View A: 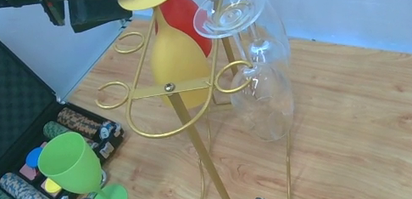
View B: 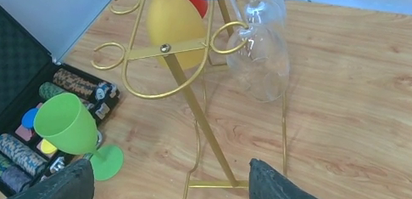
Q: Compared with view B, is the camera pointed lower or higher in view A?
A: higher
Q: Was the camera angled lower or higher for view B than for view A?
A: lower
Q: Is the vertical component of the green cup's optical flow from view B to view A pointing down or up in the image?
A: down
